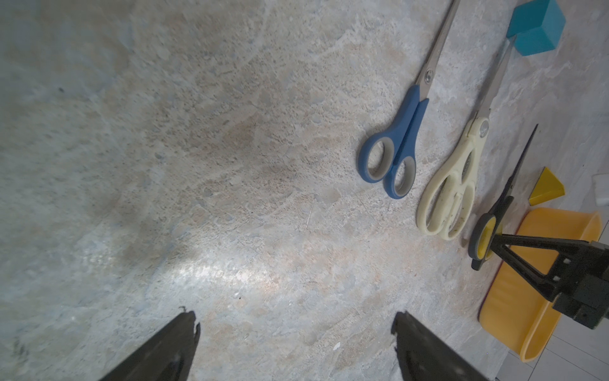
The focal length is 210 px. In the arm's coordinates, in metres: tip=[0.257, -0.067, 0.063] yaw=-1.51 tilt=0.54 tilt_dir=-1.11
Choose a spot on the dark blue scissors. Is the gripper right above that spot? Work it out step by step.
Dark blue scissors: at (398, 137)
Where the gripper would land: (257, 261)
Offset right in the picture ≈ 0.112 m
Offset up in the picture ≈ 0.074 m
Picture right, in the arm's axes = (cos(yaw), sin(yaw)) = (cos(-1.51), sin(-1.51)) = (0.061, -0.998)
Picture up, in the arm's axes = (-sin(yaw), cos(yaw)) = (0.998, 0.061)
Move = offset right × picture right + offset up × picture up = 0.112 × (0.061, -0.998) + 0.074 × (0.998, 0.061) = (0.081, -0.107) m
Target = tip + move = (0.257, -0.067) + (0.081, -0.107) = (0.338, -0.174) m
Distance to move = √(0.081² + (-0.107)²) = 0.134 m
Lined up (within 0.02 m)? 0.134 ≥ 0.02, so no
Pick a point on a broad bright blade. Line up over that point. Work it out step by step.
Broad bright blade: at (493, 89)
Where the gripper would land: (257, 261)
Offset right in the picture ≈ 0.242 m
Offset up in the picture ≈ 0.117 m
Picture right, in the arm's axes = (cos(yaw), sin(yaw)) = (cos(-1.51), sin(-1.51)) = (0.061, -0.998)
Picture up, in the arm's axes = (-sin(yaw), cos(yaw)) = (0.998, 0.061)
Move = offset right × picture right + offset up × picture up = 0.242 × (0.061, -0.998) + 0.117 × (0.998, 0.061) = (0.132, -0.234) m
Target = tip + move = (0.257, -0.067) + (0.132, -0.234) = (0.389, -0.301) m
Distance to move = √(0.132² + (-0.234)²) = 0.269 m
Lined up before moving (within 0.02 m)? 0.269 ≥ 0.02, so no
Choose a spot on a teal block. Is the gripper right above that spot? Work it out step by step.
Teal block: at (538, 21)
Where the gripper would land: (257, 261)
Offset right in the picture ≈ 0.260 m
Offset up in the picture ≈ 0.168 m
Picture right, in the arm's axes = (cos(yaw), sin(yaw)) = (cos(-1.51), sin(-1.51)) = (0.061, -0.998)
Picture up, in the arm's axes = (-sin(yaw), cos(yaw)) = (0.998, 0.061)
Move = offset right × picture right + offset up × picture up = 0.260 × (0.061, -0.998) + 0.168 × (0.998, 0.061) = (0.184, -0.249) m
Target = tip + move = (0.257, -0.067) + (0.184, -0.249) = (0.441, -0.316) m
Distance to move = √(0.184² + (-0.249)²) = 0.310 m
Lined up (within 0.02 m)? 0.310 ≥ 0.02, so no
